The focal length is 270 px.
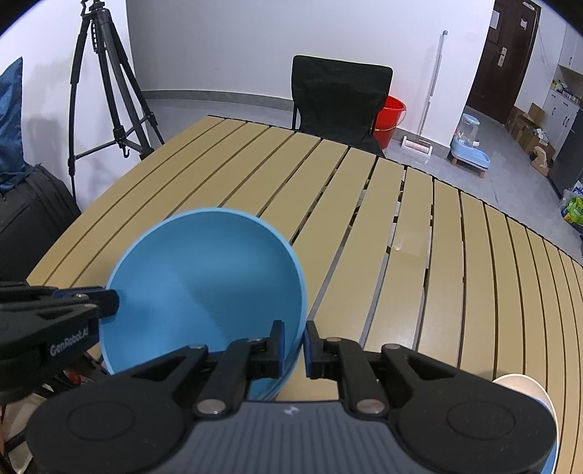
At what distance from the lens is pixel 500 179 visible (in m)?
1.51

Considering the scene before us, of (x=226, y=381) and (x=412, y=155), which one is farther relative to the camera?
(x=412, y=155)

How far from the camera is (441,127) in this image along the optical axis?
136.7 cm

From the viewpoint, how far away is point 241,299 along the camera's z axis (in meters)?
0.21

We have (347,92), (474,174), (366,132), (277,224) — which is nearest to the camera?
(277,224)

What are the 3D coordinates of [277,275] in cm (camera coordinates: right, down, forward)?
(-1.1, 0.8, 18.6)

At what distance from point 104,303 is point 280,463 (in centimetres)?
16.7

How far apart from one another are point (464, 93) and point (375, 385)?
1.78m

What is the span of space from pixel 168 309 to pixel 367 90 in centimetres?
95.8

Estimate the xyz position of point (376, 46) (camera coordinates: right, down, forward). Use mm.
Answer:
(489, -1277, 1148)

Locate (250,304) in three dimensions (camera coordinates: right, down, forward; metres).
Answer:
(-0.033, 0.031, 0.205)

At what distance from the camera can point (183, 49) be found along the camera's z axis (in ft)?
5.05

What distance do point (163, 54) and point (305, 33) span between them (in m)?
1.30

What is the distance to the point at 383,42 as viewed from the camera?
111.3 centimetres

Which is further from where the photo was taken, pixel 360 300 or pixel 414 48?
pixel 414 48

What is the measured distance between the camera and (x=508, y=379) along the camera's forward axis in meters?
0.21

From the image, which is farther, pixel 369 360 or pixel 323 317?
pixel 323 317

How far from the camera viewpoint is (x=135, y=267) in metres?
0.18

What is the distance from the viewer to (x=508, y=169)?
166.3 cm

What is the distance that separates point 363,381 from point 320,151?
1.577 ft

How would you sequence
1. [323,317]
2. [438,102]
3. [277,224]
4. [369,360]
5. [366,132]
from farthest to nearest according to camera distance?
[438,102]
[366,132]
[277,224]
[323,317]
[369,360]

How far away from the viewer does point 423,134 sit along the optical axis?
1463 millimetres

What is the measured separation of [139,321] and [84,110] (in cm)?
93.5
